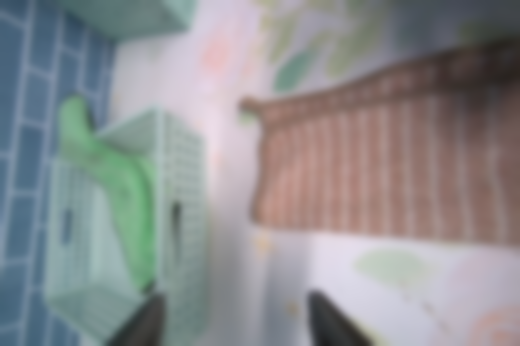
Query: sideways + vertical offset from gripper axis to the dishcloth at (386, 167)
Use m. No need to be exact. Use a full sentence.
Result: The alignment correction needed for the dishcloth at (386, 167) in the end effector's frame is 0.12 m right and 0.03 m up.
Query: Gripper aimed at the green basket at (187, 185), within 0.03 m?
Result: no
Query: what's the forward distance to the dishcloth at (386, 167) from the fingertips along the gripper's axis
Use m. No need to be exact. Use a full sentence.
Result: Ignoring sideways offset, the dishcloth at (386, 167) is ahead of the fingertips along the gripper's pointing direction by 0.08 m.
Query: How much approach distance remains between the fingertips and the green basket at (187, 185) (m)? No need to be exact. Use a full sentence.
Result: Along where the gripper points, the separation between its tips and the green basket at (187, 185) is 0.13 m.
